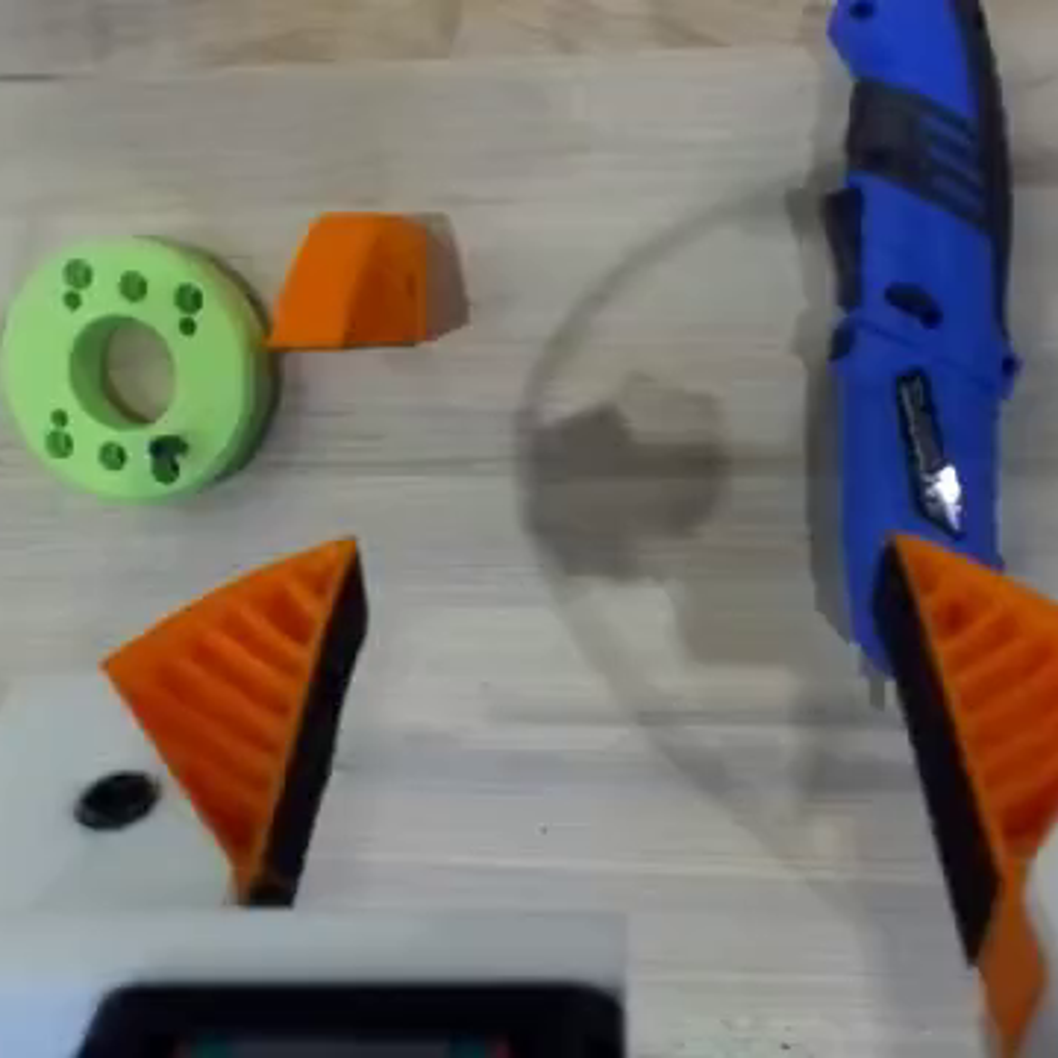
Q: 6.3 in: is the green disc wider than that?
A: no
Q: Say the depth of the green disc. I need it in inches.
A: 14.0 in
